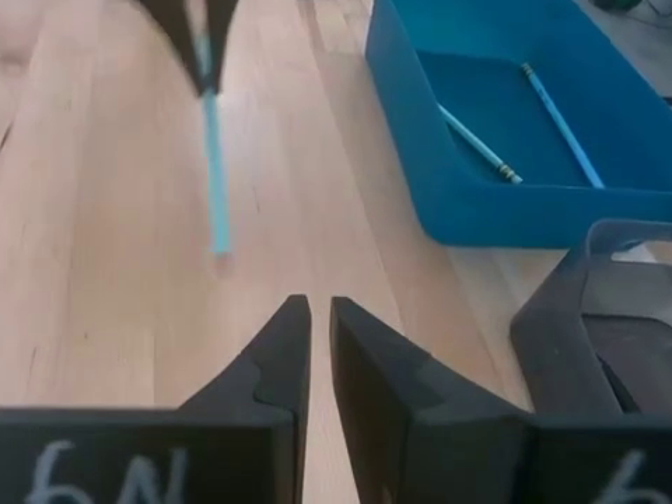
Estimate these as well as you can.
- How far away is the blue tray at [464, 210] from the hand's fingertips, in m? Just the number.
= 0.200
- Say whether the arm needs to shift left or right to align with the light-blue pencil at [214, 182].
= left
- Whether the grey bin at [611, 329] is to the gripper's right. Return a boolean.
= True
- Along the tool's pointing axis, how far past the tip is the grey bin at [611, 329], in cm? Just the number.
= 14.6
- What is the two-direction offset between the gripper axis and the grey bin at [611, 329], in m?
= right: 0.197 / down: 0.088
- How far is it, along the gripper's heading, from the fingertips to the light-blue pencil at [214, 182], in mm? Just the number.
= 203
